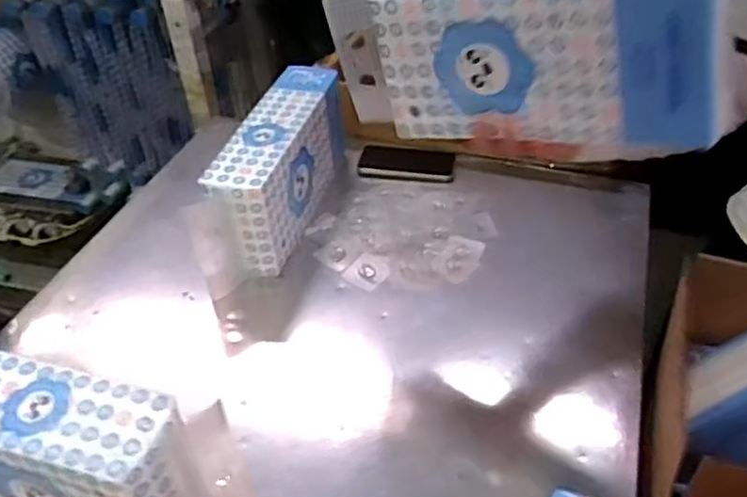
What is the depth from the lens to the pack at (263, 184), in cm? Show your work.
Edges: (337, 74), (235, 236)
True span parallel to the image plane ~ 29.0 cm
Span in the image = sqrt((337 - 235)**2 + (236 - 74)**2) = 191 px
Focal length ~ 690 px
Depth = focal length * true span / span in the image = 690 * 29.0 / 191 = 104.8 cm
